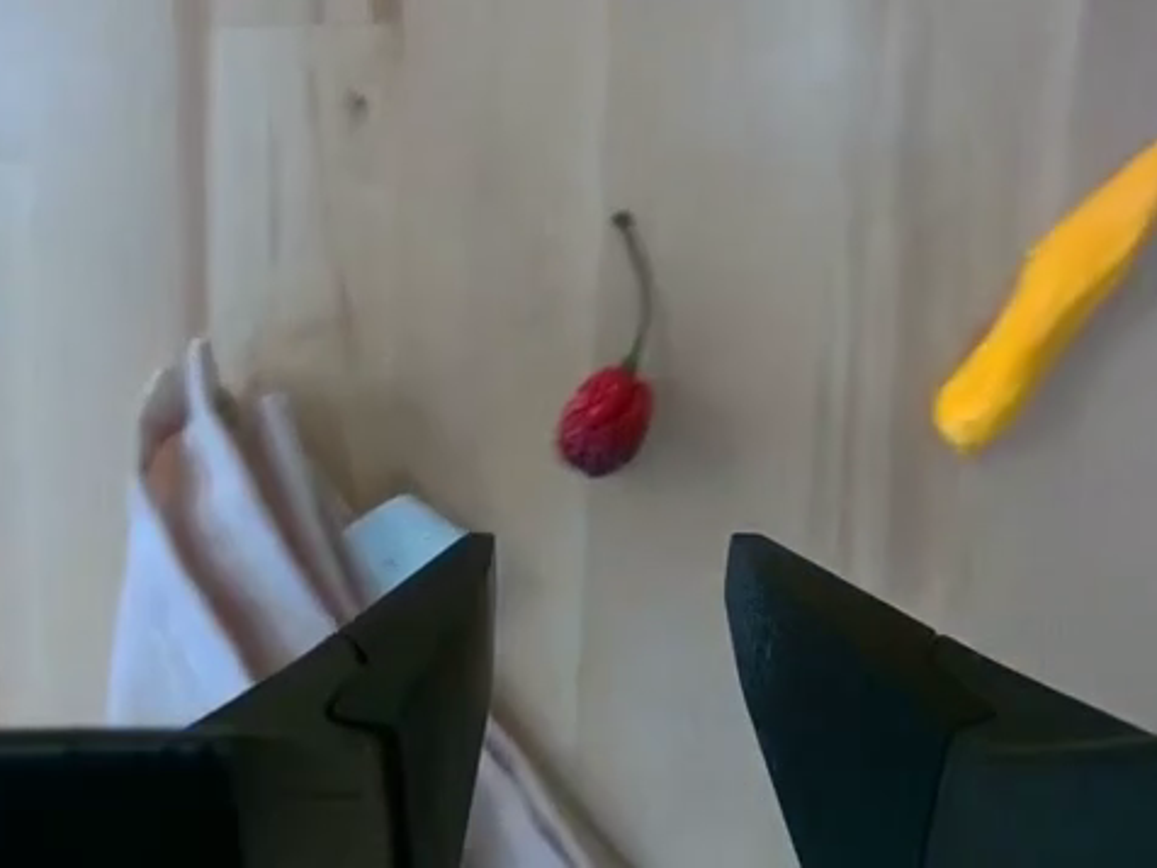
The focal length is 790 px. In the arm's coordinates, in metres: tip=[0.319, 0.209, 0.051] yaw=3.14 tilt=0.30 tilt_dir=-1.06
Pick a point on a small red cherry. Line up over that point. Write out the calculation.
Small red cherry: pixel (604, 424)
Spot straight below the gripper: (647, 502)
Error right in the image ≈ -0.008 m
Error up in the image ≈ 0.018 m
Image right, in the arm's axes = (cos(yaw), sin(yaw)) = (cos(3.14), sin(3.14)) = (-1.000, 0.002)
Image up, in the arm's axes = (-sin(yaw), cos(yaw)) = (-0.002, -1.000)
Move = error right · image right + error up · image up = -0.008 · (-1.000, 0.002) + 0.018 · (-0.002, -1.000) = (0.008, -0.018) m
Goal = tip + move = (0.319, 0.209) + (0.008, -0.018) = (0.327, 0.191) m
Length of the move = √(0.008² + (-0.018)²) = 0.01970 m
Lined up before the move (within 0.02 m)? 0.01970 < 0.02, so yes
